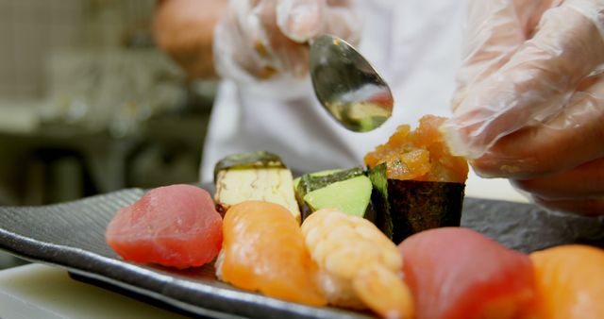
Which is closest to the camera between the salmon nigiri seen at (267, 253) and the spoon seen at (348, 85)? The salmon nigiri.
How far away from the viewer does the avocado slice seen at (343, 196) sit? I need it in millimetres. 390 millimetres.
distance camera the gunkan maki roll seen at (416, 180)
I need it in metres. 0.387 metres.
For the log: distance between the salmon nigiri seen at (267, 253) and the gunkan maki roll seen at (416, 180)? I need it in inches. 3.1 inches.
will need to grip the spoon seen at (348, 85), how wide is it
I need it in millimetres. 30 millimetres.
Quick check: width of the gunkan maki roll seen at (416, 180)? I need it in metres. 0.040 metres.
